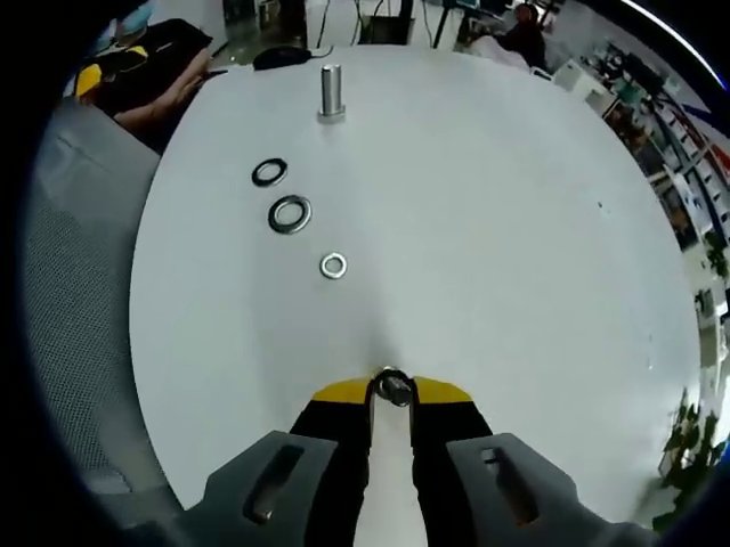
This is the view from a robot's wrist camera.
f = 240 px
> So how far away from us is the point at <508, 382> in this picture? In centimetres, please. A rough figure will do.
15 cm.
> How far does the point at <302, 106> sit from the point at <512, 270>? In centimetres, please. A rough figure will do.
30 cm.
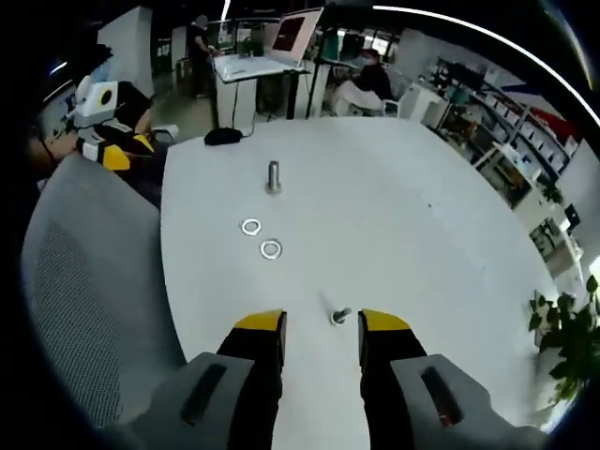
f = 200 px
> So how far away from us is the point at <431, 195> in this picture? In centimetres, please. A rough figure will do.
50 cm.
> How far does the point at <167, 208> sit from the point at <376, 65>? In centimetres, please. A rough figure will do.
242 cm.
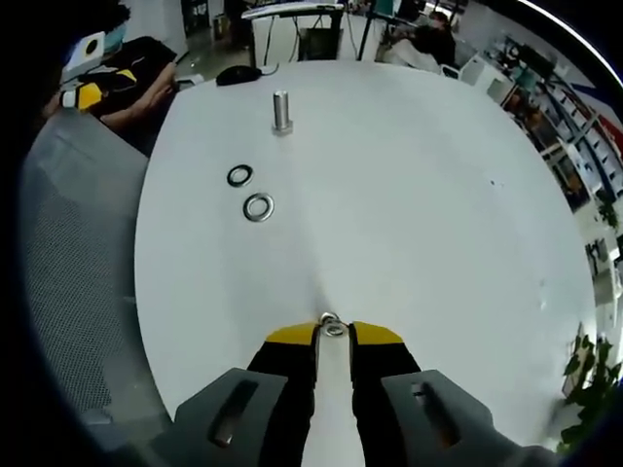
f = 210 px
> So how far away from us is the point at <215, 234> in this picture? In centimetres, please. A rough figure will do.
21 cm.
> How far does the point at <155, 249> sit from the point at <475, 218>? In centimetres, please. A rough figure will do.
45 cm.
